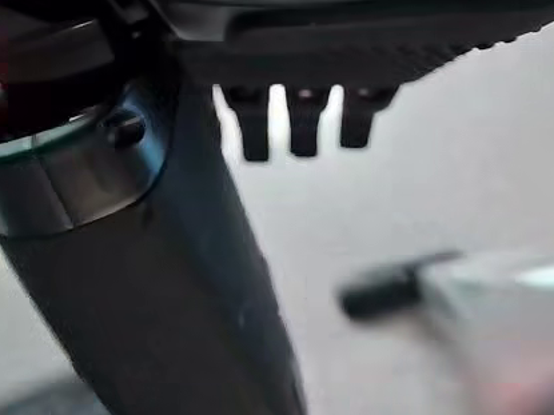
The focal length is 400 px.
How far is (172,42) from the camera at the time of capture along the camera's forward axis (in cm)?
6.6

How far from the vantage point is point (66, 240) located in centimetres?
6.9

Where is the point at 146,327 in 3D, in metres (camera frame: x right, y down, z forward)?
(-0.028, 0.026, 0.085)

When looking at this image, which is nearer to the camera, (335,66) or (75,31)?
(75,31)

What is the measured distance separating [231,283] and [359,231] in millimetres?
497

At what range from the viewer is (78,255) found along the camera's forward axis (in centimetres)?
7.0

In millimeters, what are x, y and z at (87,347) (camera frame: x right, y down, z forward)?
(-42, 31, 87)

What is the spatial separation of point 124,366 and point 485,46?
0.10 m

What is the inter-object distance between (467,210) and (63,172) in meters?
0.59

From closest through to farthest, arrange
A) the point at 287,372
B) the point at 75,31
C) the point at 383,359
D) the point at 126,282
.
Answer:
the point at 75,31 < the point at 126,282 < the point at 287,372 < the point at 383,359

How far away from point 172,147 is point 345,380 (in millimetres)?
528

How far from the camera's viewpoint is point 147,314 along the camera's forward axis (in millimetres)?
83

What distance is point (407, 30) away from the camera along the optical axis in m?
0.07

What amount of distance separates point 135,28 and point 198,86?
1.8 centimetres

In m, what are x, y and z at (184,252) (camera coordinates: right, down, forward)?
(-0.018, 0.009, 0.078)

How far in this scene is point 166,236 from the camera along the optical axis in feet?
0.24

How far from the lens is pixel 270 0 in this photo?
5.7 centimetres

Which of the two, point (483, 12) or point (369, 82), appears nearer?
point (483, 12)

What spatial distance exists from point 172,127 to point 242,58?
0.059ft

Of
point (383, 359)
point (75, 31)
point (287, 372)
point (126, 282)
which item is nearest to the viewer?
point (75, 31)

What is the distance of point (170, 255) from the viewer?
7.6 centimetres

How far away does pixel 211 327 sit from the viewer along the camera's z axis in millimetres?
91

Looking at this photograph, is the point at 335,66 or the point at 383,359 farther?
the point at 383,359
